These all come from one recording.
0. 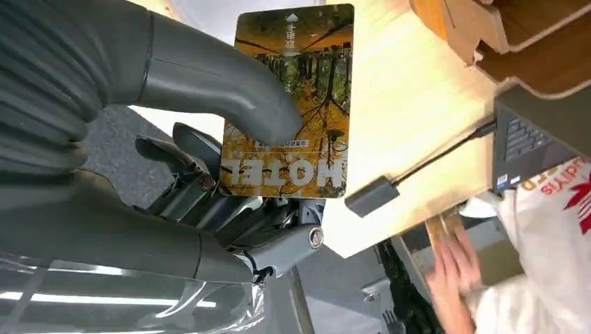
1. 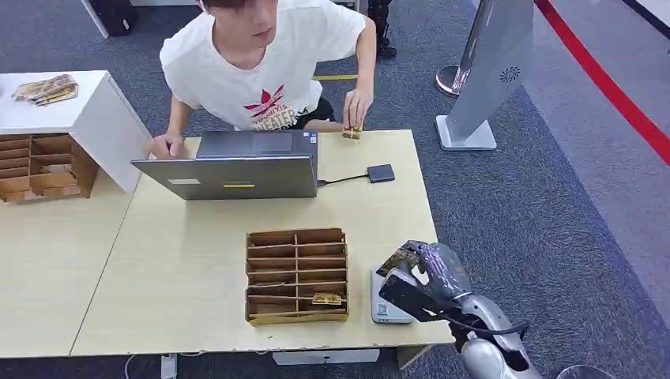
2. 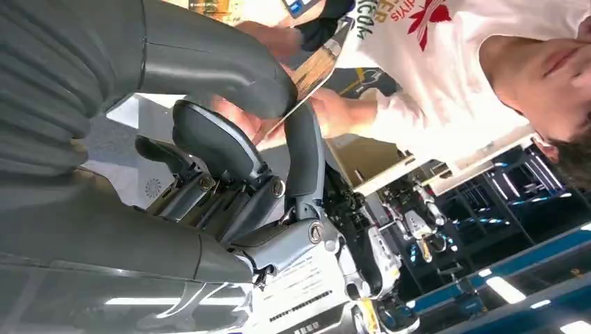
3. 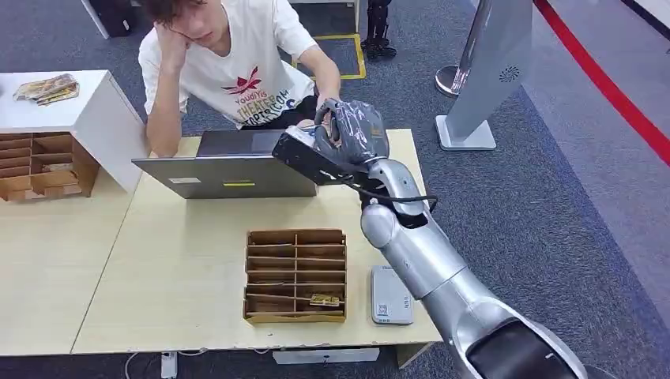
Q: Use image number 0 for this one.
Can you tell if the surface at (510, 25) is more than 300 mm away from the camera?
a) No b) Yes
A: a)
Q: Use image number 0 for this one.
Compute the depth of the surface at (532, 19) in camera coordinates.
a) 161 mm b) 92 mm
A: a)
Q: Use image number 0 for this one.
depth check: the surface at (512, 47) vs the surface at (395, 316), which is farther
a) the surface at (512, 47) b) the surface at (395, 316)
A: b)
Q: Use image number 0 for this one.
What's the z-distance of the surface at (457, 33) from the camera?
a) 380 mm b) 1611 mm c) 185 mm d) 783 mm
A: c)
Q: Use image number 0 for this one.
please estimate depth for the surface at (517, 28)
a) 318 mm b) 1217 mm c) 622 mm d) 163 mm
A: d)
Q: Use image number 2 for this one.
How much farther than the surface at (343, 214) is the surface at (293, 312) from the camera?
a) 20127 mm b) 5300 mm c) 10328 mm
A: b)
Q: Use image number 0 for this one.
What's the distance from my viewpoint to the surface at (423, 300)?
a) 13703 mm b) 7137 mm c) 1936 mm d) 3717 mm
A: c)
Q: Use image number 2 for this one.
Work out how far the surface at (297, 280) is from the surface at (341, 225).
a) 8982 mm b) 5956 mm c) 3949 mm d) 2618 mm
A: b)
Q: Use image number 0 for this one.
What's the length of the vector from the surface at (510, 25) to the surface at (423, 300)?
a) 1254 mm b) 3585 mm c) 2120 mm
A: c)
